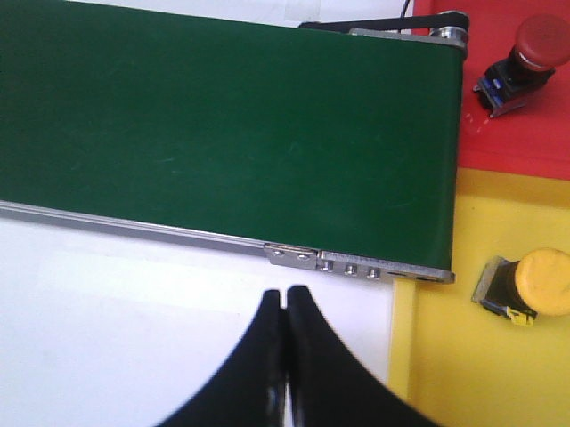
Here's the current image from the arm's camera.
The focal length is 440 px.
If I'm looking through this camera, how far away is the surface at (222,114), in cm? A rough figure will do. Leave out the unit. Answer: 29
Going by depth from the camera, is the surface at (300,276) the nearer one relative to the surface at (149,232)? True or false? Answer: false
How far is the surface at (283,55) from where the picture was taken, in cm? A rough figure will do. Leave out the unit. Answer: 30
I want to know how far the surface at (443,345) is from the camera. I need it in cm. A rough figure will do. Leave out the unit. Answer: 31
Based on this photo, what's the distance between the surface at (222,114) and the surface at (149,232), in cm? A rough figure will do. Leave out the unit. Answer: 9
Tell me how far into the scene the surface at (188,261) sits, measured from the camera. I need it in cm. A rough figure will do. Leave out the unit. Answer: 33
